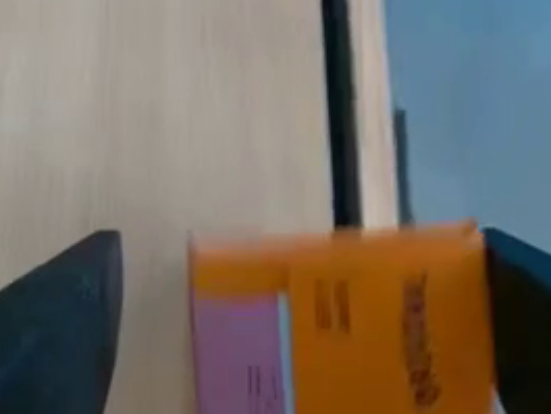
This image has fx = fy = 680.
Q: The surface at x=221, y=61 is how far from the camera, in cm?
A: Approximately 23 cm.
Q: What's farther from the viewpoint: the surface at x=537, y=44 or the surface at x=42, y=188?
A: The surface at x=537, y=44.
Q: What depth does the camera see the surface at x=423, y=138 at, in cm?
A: Approximately 127 cm.
